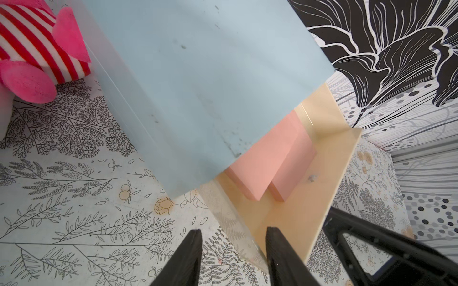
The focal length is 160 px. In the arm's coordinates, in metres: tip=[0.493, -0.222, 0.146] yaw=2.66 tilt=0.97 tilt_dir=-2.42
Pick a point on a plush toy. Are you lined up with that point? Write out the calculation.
Plush toy: at (45, 58)
Spot straight below the gripper: (182, 226)
Error right in the picture ≈ -0.152 m
Error up in the picture ≈ 0.136 m
Picture right, in the arm's axes = (cos(yaw), sin(yaw)) = (cos(2.66), sin(2.66)) = (-0.886, 0.463)
Picture up, in the arm's axes = (-sin(yaw), cos(yaw)) = (-0.463, -0.886)
Move = error right × picture right + error up × picture up = -0.152 × (-0.886, 0.463) + 0.136 × (-0.463, -0.886) = (0.072, -0.191) m
New position = tip + move = (0.493, -0.222) + (0.072, -0.191) = (0.565, -0.413) m
Length of the move = √(0.072² + (-0.191)²) = 0.204 m
Lined up (within 0.02 m)? 0.204 ≥ 0.02, so no
